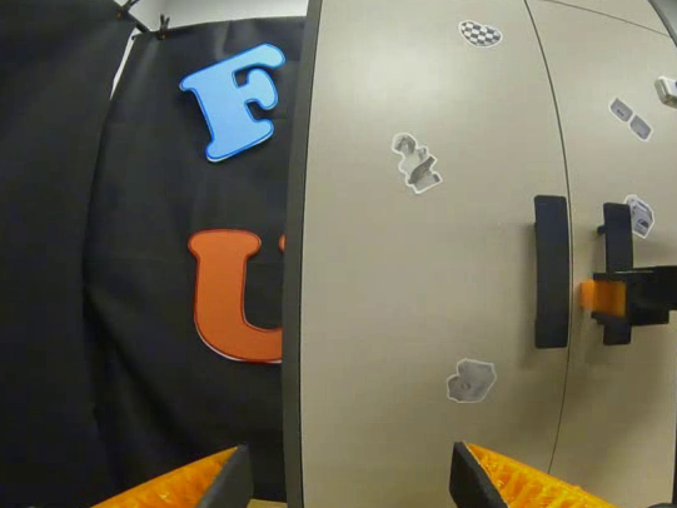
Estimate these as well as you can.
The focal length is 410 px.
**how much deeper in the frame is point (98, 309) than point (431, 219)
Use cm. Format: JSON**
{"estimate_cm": 35.3}

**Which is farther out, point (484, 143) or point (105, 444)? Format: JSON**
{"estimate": "point (105, 444)"}

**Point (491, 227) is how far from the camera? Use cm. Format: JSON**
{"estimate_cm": 32.7}

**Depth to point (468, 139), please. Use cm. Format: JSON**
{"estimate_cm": 33.6}

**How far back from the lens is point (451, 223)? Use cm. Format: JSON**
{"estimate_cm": 32.9}

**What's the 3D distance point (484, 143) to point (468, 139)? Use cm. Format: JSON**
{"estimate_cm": 1.6}

